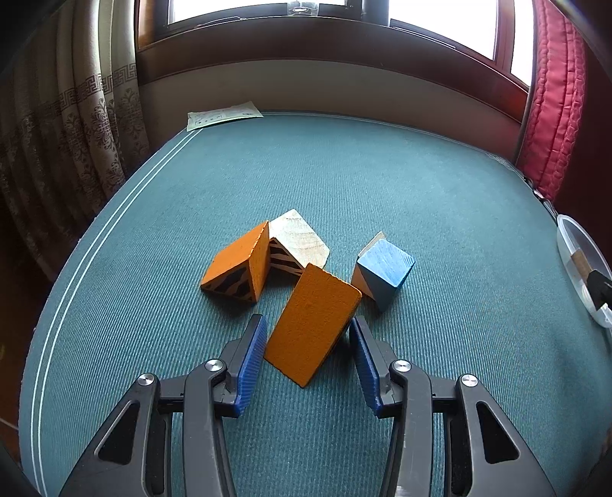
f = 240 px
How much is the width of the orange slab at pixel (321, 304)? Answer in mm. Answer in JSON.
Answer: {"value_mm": 30}
